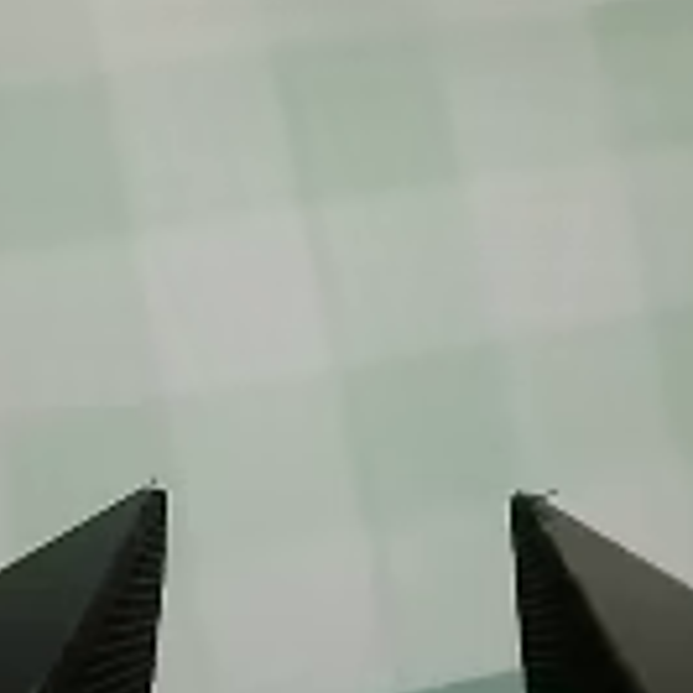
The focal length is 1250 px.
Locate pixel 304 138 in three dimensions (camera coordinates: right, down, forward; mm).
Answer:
(-10, -50, 298)

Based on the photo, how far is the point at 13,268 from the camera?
0.287 meters

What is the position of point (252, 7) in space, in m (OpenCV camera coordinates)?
(-0.022, -0.081, 0.299)

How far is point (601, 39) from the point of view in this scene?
30.9 cm

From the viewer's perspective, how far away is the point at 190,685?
28.4cm

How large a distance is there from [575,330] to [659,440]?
0.109 feet

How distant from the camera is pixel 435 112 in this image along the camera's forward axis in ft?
0.992

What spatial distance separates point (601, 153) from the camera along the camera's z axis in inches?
12.07

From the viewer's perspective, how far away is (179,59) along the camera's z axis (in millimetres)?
296

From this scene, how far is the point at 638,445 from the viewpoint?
0.989 feet

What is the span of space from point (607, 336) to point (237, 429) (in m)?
0.092

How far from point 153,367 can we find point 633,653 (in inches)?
8.54

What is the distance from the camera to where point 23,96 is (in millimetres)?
291

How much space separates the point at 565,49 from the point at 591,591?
0.236 metres

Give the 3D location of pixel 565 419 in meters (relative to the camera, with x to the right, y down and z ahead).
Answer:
(0.052, 0.018, 0.300)

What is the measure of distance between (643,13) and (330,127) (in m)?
0.084

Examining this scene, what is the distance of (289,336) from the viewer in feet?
0.964

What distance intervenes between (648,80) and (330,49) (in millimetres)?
79
